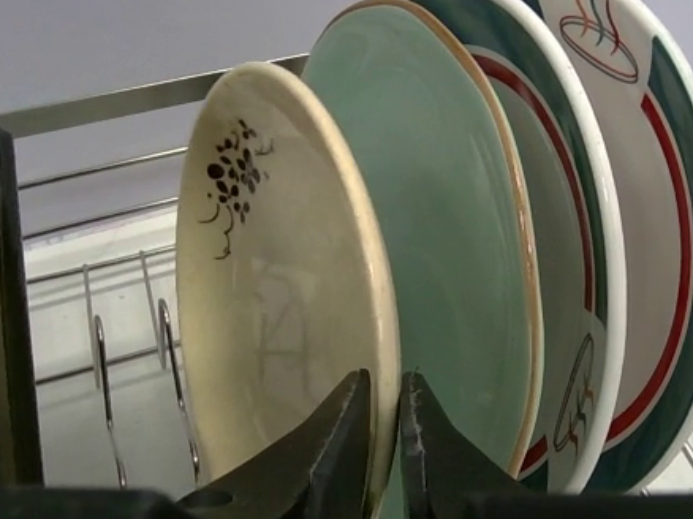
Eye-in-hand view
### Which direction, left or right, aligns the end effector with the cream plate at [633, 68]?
right

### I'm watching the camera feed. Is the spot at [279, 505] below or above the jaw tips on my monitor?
below

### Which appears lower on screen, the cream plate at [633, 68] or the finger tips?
the finger tips

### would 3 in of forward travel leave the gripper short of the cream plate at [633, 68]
yes

